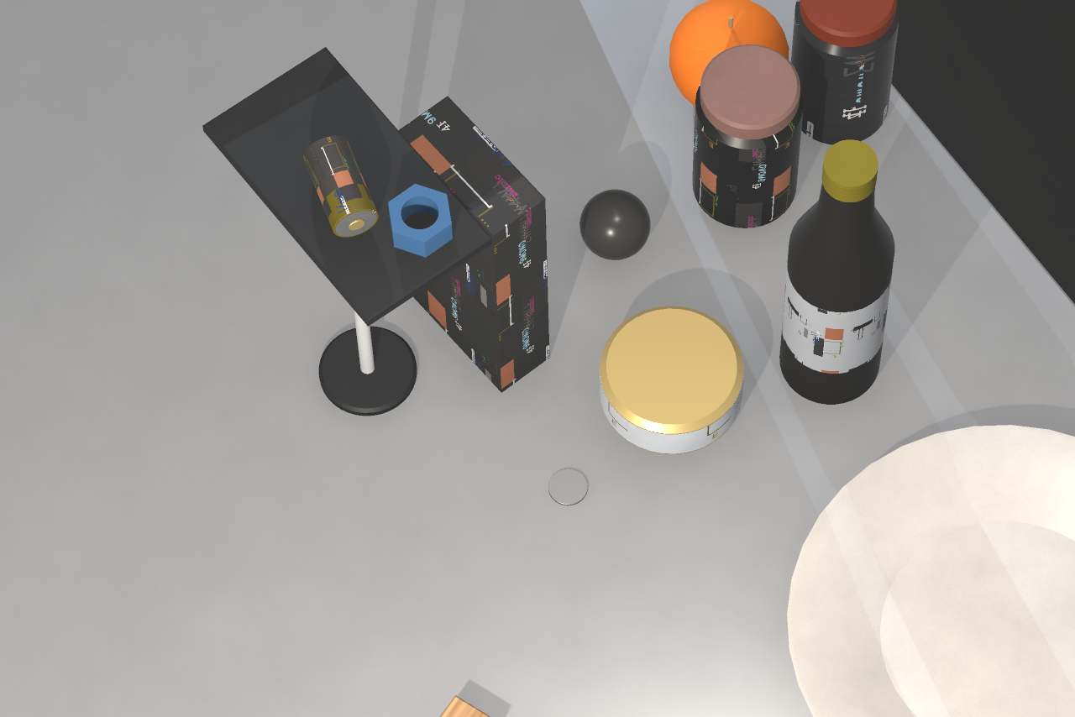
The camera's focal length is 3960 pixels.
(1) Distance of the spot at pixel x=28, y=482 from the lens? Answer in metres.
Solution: 2.34 metres
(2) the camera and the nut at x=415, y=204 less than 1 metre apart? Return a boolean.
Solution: false
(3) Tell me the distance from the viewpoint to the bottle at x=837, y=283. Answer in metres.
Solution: 2.23 metres
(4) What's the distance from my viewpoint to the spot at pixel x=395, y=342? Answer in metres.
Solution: 2.37 metres
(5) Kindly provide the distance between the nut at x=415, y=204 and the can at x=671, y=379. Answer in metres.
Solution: 0.25 metres
